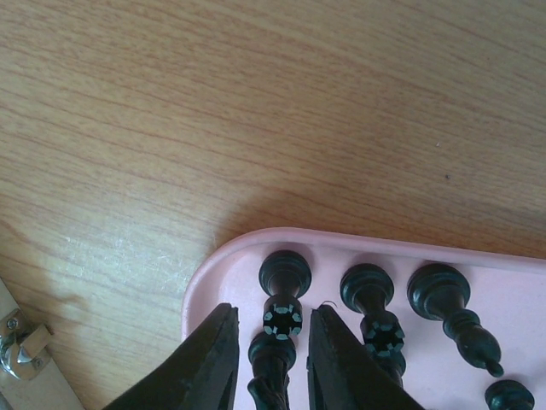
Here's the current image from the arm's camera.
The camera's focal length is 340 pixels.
(1) Can you tell how far the spot at column 281, row 364 is from the camera? Give it in cm. No need to be exact. Digits only.
Solution: 12
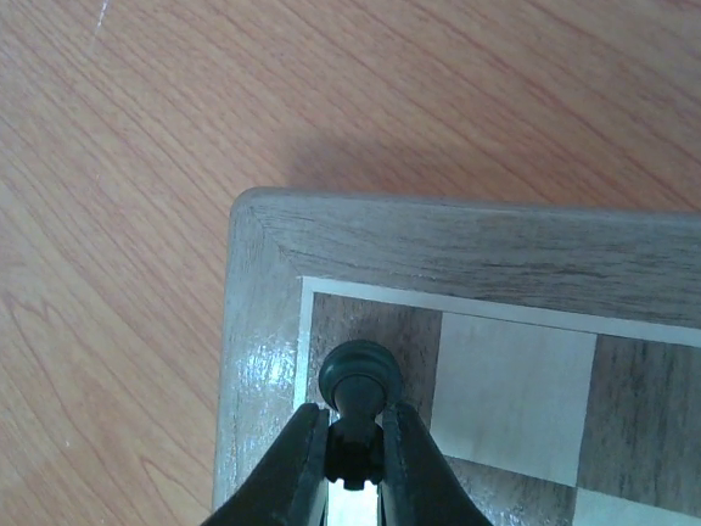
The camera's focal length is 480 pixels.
(2) Can you tell how far the spot at column 59, row 147 is from the camera? Give it in cm. No need to be exact. Digits only.
Solution: 17
